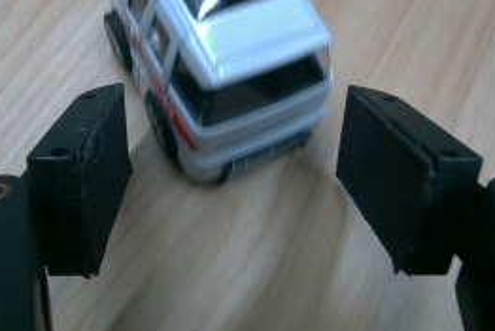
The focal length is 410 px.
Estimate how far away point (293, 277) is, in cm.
10.0
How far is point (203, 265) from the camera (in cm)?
10.0
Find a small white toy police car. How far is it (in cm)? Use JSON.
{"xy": [220, 61], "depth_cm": 8.5}
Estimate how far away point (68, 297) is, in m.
0.095
